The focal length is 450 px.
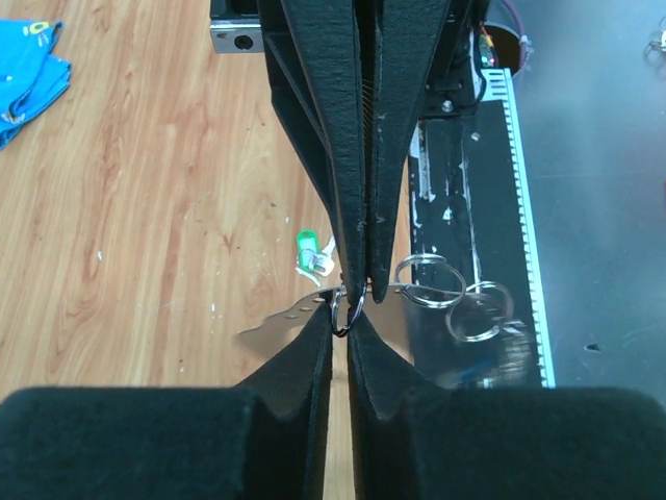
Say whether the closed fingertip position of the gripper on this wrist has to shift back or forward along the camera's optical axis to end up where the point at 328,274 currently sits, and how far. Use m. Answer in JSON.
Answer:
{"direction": "forward", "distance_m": 0.336}

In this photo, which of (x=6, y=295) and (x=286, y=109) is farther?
(x=6, y=295)

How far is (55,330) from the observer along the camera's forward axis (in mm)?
488

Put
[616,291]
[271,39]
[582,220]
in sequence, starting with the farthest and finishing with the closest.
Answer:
[582,220]
[616,291]
[271,39]

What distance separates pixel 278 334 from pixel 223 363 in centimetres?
6.3

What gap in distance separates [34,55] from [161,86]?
0.19m

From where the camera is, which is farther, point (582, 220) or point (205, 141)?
point (205, 141)

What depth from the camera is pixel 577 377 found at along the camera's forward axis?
0.42 meters

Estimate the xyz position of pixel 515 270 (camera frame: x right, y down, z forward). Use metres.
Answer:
(0.192, 0.021, 0.467)

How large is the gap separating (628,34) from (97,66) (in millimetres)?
705

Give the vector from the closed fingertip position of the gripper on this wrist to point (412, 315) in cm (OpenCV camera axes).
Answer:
(8.0, 4.7, 31.2)

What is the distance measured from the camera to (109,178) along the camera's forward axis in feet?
1.81

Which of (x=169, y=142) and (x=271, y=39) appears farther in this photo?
(x=169, y=142)

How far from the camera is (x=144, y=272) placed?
0.50 metres

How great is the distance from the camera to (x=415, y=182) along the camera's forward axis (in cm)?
51.5

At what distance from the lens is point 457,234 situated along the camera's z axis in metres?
0.49

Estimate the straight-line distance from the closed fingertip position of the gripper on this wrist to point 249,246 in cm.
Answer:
36.9

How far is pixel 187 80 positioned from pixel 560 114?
1.551 feet

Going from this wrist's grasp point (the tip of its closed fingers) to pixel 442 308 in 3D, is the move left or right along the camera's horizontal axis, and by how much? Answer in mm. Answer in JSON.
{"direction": "right", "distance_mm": 111}

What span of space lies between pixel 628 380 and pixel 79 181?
0.64m

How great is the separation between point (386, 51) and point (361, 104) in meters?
0.01

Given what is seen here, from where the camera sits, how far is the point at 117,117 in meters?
0.58

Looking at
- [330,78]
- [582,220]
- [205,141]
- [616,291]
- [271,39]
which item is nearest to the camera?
[330,78]

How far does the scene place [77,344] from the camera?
480 millimetres

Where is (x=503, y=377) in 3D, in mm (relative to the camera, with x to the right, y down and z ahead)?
(164, 123, 429)

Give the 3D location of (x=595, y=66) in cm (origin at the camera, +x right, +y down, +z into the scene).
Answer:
(32.9, -23.0, 55.3)

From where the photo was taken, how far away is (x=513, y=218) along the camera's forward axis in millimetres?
488
